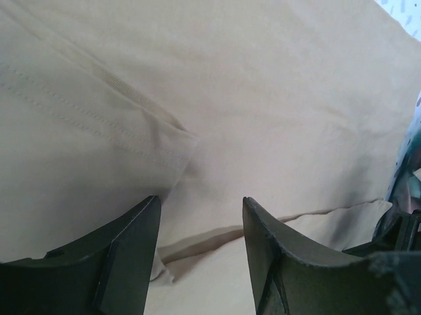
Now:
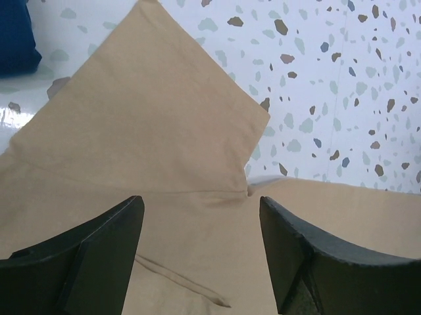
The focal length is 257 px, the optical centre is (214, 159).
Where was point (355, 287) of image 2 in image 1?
on the gripper
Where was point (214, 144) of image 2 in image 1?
out of view
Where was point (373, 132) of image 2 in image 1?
out of view
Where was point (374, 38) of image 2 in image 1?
out of view
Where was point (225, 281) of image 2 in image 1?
hidden
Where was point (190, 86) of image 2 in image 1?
out of view
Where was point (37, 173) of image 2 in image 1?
out of view
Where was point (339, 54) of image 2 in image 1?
out of view
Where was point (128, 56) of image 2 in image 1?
out of view
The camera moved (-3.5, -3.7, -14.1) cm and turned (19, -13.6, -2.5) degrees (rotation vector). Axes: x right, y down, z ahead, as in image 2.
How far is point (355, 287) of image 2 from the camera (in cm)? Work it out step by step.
In image 1: it moves with the camera, so can't triangulate
Depth by eye ≈ 5.2 cm
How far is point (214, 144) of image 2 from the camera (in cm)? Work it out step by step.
In image 1: out of view, so can't triangulate
Depth by eye ≈ 27.6 cm
